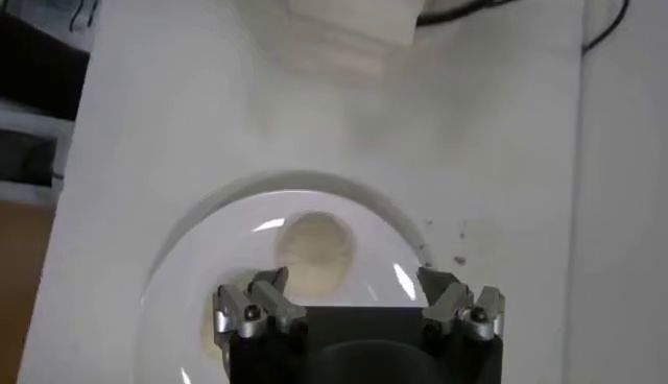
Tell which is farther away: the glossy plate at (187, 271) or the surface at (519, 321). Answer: the surface at (519, 321)
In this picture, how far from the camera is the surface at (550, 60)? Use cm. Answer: about 44.3 cm
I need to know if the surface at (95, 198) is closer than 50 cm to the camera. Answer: yes
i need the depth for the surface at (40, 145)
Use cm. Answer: about 79.9 cm
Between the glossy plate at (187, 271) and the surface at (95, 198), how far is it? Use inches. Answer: about 4.9 in
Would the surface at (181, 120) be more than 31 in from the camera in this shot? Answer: no
